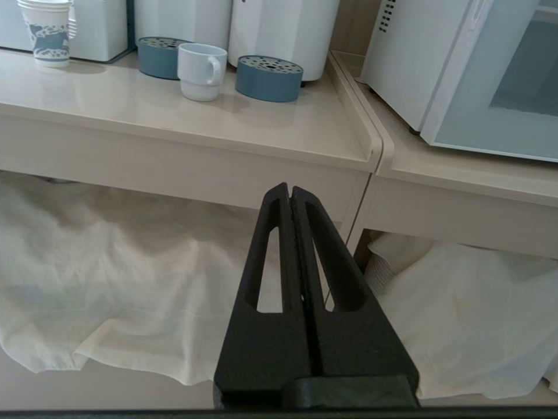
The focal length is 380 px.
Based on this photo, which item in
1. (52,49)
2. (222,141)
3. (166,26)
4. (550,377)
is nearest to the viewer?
(222,141)

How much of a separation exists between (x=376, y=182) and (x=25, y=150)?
0.487m

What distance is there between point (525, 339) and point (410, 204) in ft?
1.633

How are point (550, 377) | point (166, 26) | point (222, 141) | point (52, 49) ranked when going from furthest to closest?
point (550, 377) → point (166, 26) → point (52, 49) → point (222, 141)

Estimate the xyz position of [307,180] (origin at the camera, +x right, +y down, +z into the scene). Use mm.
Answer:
(38, -41, 534)

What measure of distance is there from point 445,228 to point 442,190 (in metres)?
0.070

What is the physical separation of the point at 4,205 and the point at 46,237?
0.115 metres

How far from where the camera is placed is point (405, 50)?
27.02 inches

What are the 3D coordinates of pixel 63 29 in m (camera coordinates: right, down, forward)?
(-0.353, -0.295, 0.610)

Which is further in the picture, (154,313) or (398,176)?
(154,313)

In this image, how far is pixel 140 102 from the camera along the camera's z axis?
0.561 meters

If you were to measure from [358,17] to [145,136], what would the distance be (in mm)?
814

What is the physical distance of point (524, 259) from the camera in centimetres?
75.6

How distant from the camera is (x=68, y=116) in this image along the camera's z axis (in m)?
0.480

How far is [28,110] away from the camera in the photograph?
478 mm

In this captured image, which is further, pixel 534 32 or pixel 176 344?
pixel 176 344

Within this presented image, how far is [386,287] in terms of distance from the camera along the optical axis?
0.795 metres

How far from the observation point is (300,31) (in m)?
0.707

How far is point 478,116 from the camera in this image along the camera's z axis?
1.843ft

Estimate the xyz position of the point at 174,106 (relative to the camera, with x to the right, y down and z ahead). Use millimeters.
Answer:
(-157, -155, 571)

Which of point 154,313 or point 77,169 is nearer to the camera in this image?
point 77,169

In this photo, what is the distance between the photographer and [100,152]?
512mm

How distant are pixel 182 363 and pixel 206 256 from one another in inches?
8.76
